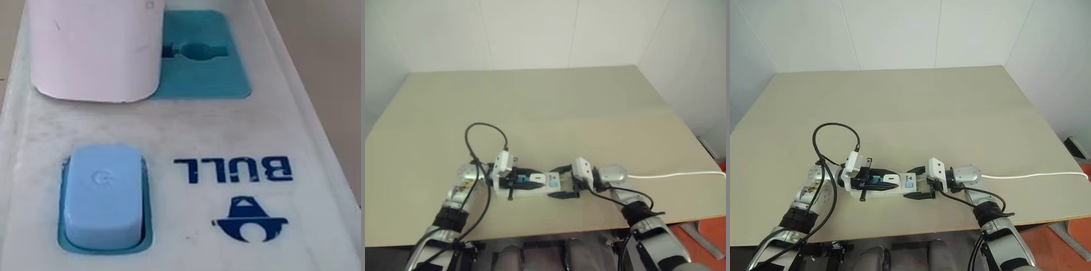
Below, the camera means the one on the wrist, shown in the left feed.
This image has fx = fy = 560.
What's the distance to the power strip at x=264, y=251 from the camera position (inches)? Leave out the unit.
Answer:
2.9
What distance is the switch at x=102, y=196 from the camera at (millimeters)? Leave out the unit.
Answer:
75
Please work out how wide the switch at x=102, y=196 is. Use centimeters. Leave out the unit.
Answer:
1.1
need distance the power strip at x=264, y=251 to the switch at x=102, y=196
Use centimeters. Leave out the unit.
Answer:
2.3
